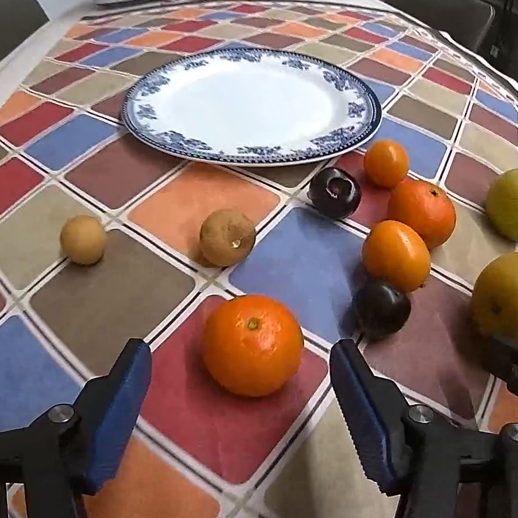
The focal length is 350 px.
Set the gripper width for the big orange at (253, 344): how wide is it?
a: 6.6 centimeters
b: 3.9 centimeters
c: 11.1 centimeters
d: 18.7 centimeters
b
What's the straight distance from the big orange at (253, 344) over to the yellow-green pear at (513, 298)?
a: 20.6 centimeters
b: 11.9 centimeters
b
